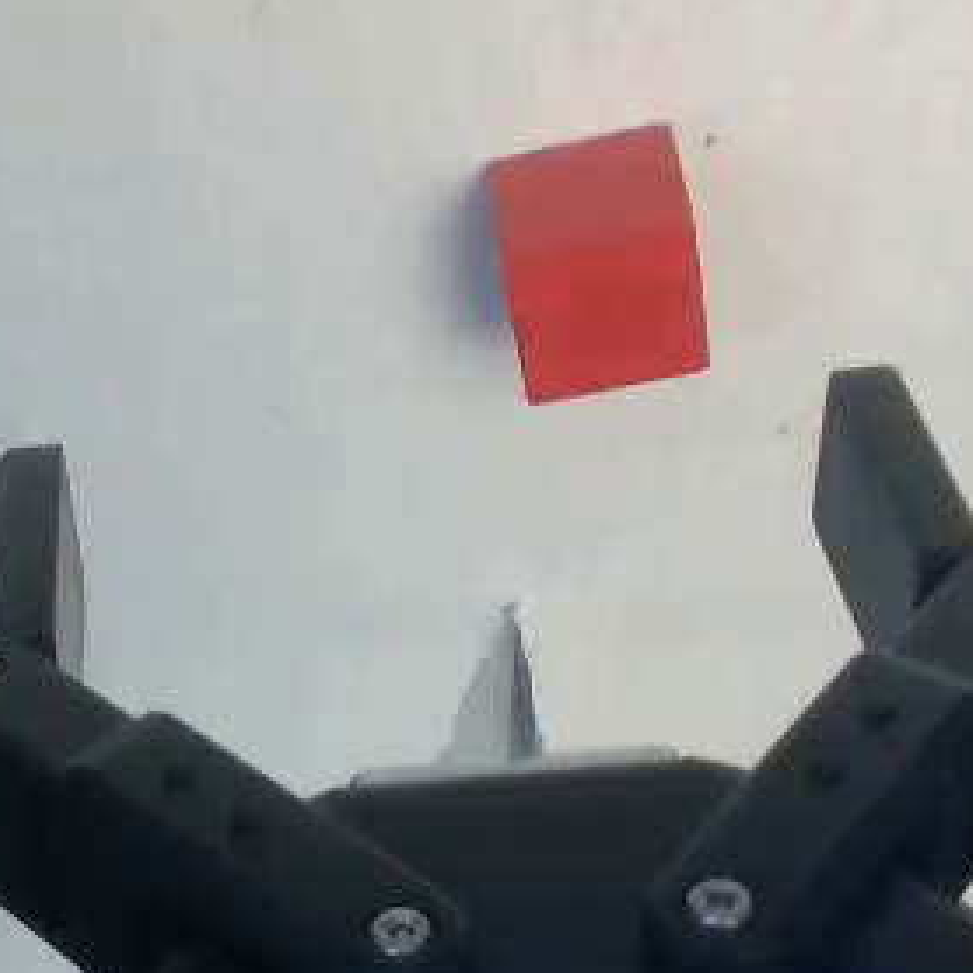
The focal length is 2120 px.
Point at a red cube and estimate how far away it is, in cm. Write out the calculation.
Position in the image: (593, 215)
Edge pixels: (576, 144), (625, 384)
Size in the image = √((625 - 576)² + (384 - 144)²) = 245 px
Real size ≈ 6.6 cm
Depth = focal length · real size / size in the image = 2120 · 6.6 / 245 = 57.1 cm
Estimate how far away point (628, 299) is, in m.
0.559
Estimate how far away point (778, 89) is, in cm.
57.0
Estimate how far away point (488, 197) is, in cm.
59.4
